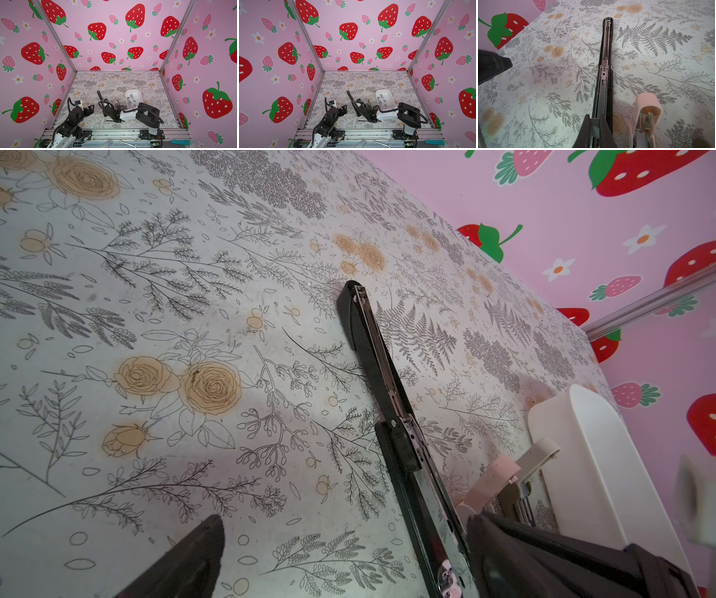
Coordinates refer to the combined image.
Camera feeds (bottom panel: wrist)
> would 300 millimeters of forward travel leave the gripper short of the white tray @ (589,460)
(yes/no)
no
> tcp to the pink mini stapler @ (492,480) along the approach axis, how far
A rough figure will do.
Roughly 9 centimeters.
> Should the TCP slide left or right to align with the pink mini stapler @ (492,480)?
From what I can see, right.
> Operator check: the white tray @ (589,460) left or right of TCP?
Right, I think.
